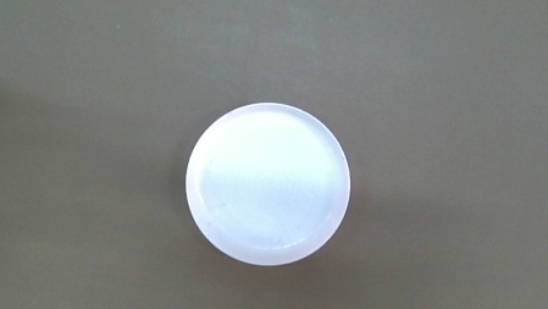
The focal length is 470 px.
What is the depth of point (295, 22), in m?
0.534
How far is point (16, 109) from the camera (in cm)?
55.8
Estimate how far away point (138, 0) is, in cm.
54.0
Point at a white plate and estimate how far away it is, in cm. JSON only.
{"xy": [266, 170], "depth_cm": 54.5}
